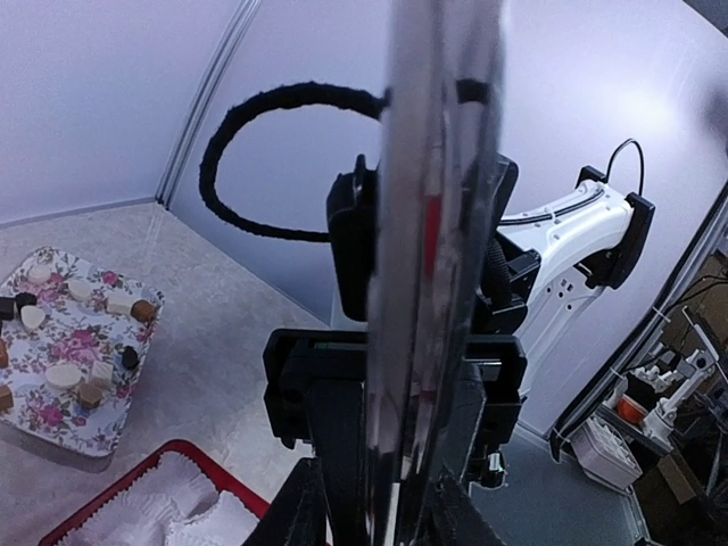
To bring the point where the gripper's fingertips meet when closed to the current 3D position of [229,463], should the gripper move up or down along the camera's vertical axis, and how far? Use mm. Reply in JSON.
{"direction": "down", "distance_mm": 150}

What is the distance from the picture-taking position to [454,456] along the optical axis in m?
0.11

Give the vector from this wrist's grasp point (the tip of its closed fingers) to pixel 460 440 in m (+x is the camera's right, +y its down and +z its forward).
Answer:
(0.028, 0.001, 0.021)

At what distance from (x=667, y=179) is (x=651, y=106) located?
13.6 cm

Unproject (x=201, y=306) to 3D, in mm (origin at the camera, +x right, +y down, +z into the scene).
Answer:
(-250, 50, 582)

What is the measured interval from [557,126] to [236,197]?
25.60 inches

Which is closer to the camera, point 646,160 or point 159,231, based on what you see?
point 646,160

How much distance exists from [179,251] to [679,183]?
3.057 feet

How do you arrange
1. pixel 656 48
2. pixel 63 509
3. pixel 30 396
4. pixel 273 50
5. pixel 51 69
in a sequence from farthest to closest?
pixel 273 50 > pixel 656 48 > pixel 51 69 > pixel 30 396 > pixel 63 509

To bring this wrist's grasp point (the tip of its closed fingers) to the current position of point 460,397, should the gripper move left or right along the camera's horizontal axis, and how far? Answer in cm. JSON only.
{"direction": "right", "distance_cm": 3.0}

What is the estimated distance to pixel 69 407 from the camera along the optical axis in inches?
12.23

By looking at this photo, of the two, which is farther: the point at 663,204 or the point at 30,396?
the point at 663,204

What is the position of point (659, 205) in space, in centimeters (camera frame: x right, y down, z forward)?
(54.0, -12.6, 59.5)

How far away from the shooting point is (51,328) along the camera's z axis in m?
0.37

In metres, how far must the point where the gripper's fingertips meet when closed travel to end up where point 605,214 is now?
0.34

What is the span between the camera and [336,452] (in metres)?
0.11

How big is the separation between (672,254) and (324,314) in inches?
27.79

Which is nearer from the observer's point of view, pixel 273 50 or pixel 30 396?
pixel 30 396

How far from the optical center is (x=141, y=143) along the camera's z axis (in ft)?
2.29

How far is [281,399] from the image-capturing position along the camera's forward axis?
0.14m

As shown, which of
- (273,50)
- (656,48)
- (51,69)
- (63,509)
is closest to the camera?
(63,509)

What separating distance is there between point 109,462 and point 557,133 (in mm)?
787

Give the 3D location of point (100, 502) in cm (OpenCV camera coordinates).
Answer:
(-20.4, 17.6, 22.8)

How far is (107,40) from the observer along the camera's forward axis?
1.554 ft

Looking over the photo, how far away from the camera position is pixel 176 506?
27.9cm

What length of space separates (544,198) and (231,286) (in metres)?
0.57

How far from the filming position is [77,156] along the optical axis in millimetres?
559
